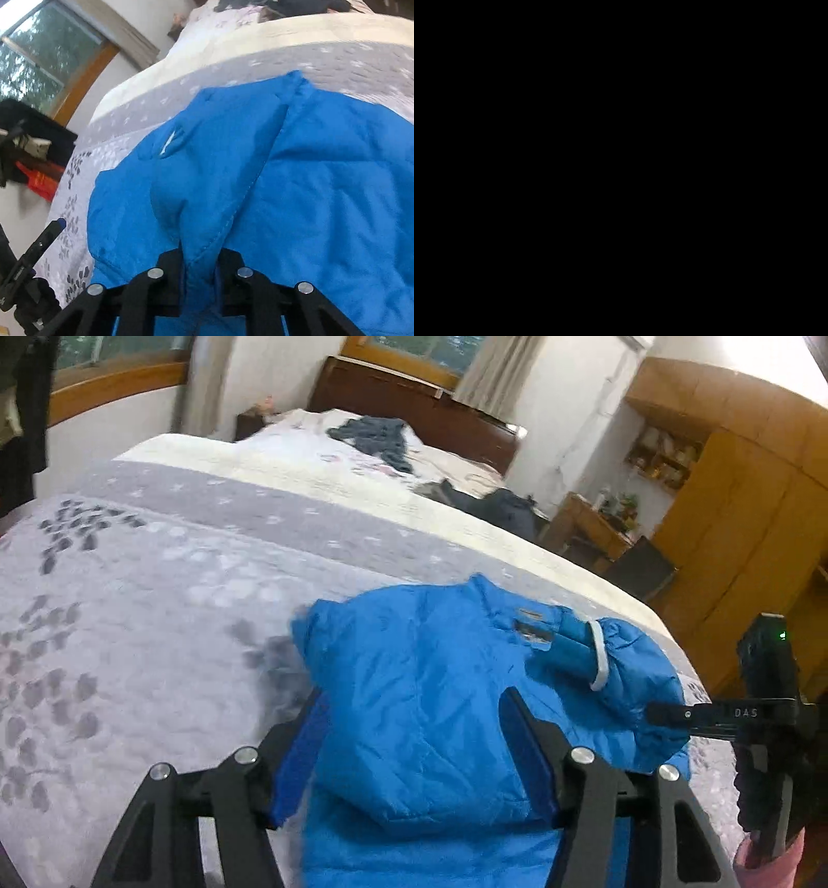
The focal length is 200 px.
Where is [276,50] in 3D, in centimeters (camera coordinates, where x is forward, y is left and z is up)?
(30.9, -13.1, 22.3)

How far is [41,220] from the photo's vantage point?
109.1 centimetres

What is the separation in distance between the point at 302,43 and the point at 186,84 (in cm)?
26.2

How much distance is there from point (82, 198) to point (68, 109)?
1.376m

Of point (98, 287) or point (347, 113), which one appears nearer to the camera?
point (98, 287)

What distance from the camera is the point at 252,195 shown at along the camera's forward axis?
0.610ft

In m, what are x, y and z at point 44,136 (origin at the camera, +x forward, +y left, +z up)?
(0.916, 1.017, 0.223)

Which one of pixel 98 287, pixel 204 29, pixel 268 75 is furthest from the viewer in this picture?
pixel 204 29

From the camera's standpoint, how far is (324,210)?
0.139 meters

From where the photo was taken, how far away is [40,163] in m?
0.946

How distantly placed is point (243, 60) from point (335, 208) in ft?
1.071

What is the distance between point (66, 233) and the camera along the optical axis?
0.433 meters

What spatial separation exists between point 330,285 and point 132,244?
0.209m

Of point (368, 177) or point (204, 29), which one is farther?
point (204, 29)

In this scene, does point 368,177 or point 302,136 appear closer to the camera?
point 368,177

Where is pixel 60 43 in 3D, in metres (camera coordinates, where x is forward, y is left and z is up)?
(1.226, 1.385, 1.251)

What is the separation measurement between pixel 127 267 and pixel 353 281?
0.741 feet

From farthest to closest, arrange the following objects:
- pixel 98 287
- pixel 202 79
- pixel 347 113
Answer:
pixel 202 79 → pixel 347 113 → pixel 98 287

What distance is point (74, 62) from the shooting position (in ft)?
4.573

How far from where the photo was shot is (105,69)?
62.86 inches

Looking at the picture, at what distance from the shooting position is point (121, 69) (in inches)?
68.41

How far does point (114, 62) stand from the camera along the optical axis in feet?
5.481

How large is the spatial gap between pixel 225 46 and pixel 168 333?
0.540m
